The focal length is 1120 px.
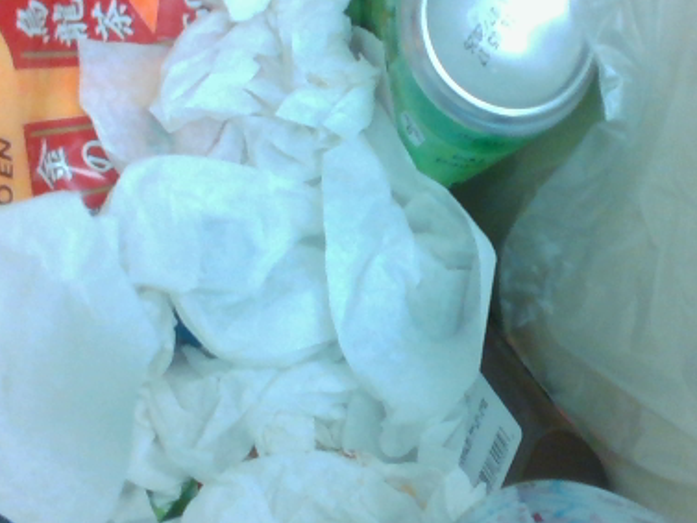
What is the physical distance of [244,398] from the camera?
1.100ft

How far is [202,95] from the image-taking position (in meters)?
0.336

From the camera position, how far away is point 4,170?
323 millimetres

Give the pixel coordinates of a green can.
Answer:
(485,41)

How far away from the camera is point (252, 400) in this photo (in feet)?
1.101

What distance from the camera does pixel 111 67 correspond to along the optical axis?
13.38 inches

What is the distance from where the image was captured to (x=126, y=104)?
33.9 cm

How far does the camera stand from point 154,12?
34.8 centimetres

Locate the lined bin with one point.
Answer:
(681, 185)

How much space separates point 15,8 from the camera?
333 mm
